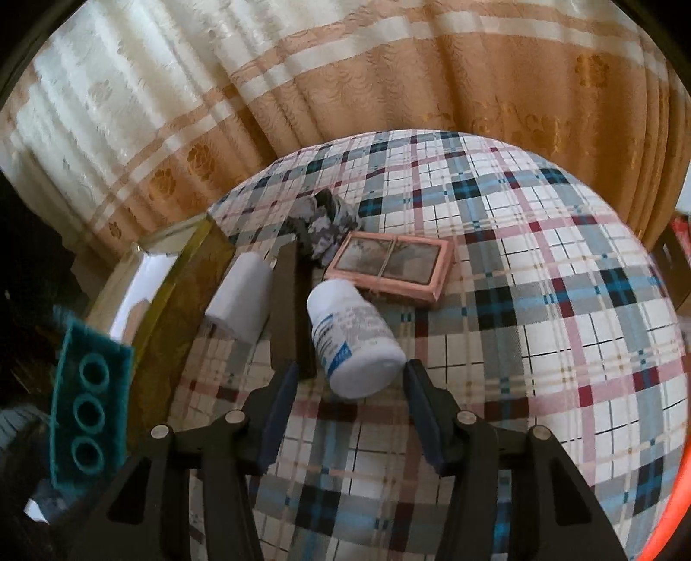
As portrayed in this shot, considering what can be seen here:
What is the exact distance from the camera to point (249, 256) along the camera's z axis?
0.17 metres

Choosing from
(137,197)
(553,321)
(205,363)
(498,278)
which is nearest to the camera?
(553,321)

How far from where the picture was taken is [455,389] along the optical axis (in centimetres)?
11.1

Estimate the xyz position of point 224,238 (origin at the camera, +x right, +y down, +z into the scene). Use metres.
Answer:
(-0.127, -0.060, 0.246)

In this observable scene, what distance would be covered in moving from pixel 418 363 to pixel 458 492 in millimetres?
62

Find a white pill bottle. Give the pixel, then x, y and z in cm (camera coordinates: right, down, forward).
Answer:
(349, 332), at (0.0, 1.4, 10.9)

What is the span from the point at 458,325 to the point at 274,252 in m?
0.17

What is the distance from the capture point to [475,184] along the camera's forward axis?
180 mm

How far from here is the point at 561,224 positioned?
0.13m

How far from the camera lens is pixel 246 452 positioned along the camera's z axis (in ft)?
0.21

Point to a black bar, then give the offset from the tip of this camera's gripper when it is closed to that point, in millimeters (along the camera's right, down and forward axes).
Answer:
(286, 310), offset (-37, -29, 23)

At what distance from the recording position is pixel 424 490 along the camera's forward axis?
0.09 m

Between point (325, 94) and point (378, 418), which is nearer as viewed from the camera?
point (378, 418)

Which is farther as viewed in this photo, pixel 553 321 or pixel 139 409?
pixel 139 409

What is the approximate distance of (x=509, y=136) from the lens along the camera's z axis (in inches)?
13.93

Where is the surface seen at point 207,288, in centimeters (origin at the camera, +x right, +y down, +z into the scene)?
(-13.1, -0.8, 22.2)

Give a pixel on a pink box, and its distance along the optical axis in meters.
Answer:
[391, 266], 0.149 meters

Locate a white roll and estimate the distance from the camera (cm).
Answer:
(242, 302), 15.8 cm

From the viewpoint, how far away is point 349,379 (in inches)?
4.12

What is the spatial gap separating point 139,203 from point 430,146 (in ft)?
2.52

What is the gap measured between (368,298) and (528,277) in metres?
0.10
